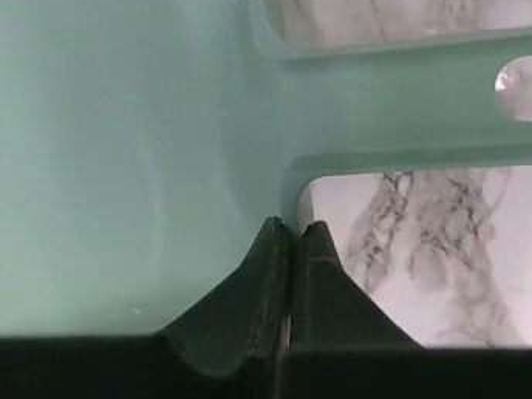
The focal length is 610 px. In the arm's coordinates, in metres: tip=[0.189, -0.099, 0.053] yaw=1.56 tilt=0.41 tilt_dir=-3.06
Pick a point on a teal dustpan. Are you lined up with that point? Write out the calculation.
Teal dustpan: pixel (99, 107)
Spot straight below the gripper: (311, 158)
Error right in the picture ≈ -0.061 m
Error up in the picture ≈ 0.018 m
Picture right, in the arm's axes = (cos(yaw), sin(yaw)) = (cos(1.56), sin(1.56)) = (0.011, 1.000)
Picture up, in the arm's axes = (-sin(yaw), cos(yaw)) = (-1.000, 0.011)
Move = error right · picture right + error up · picture up = -0.061 · (0.011, 1.000) + 0.018 · (-1.000, 0.011) = (-0.019, -0.061) m
New position = tip + move = (0.189, -0.099) + (-0.019, -0.061) = (0.170, -0.160) m
Length of the move = √((-0.019)² + (-0.061)²) = 0.064 m
Lined up (within 0.02 m)? 0.064 ≥ 0.02, so no
